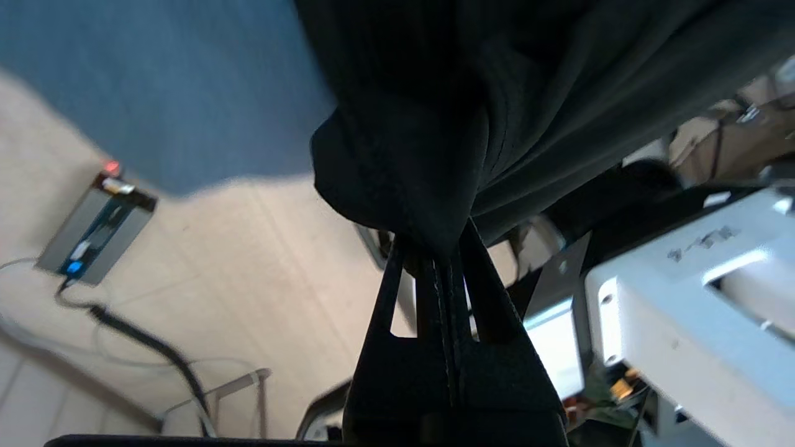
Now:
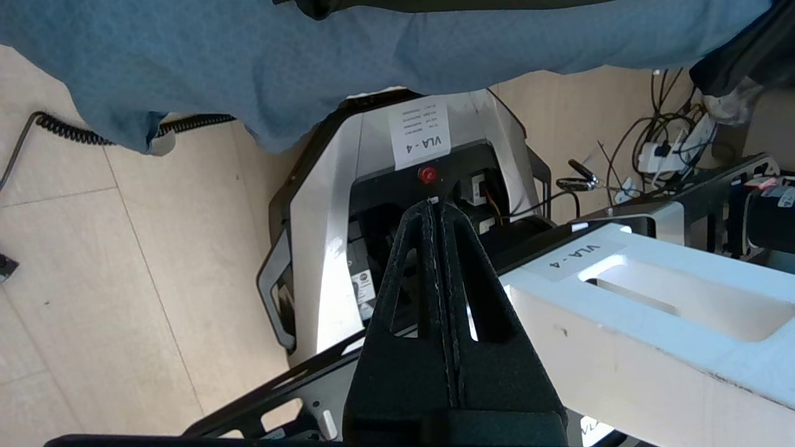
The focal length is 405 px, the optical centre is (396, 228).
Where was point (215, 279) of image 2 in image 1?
[317, 199]
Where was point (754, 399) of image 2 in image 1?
out of view
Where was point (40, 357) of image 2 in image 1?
[191, 266]
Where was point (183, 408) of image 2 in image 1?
[304, 300]
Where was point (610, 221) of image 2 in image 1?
[761, 190]
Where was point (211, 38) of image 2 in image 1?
[291, 151]
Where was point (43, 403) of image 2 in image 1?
[202, 298]
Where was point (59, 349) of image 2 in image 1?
[203, 260]
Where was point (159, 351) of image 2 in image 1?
[279, 260]
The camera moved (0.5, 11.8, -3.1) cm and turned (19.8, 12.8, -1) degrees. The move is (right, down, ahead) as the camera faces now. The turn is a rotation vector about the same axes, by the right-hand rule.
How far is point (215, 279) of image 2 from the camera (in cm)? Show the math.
Same point in image 1: (317, 199)
Lens distortion: small
Corrected for the turn = (317, 199) rotated by (-19.8, -12.8, 1) degrees = (210, 343)
Parallax in y = 343 − 279 = 64 px
Pixels from centre = 343 − 228 = 115 px
Depth = (focal length × move down − pixels from centre × move ahead) / parallax = (405 × 11.8 − 115 × (-3.1)) / 64 = (4779 − (-356.5)) / 64 = 5135.5 / 64 = 80.2 cm
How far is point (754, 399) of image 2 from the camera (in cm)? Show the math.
Same point in image 1: out of view, so can't triangulate
Depth ≈ 22.4 cm
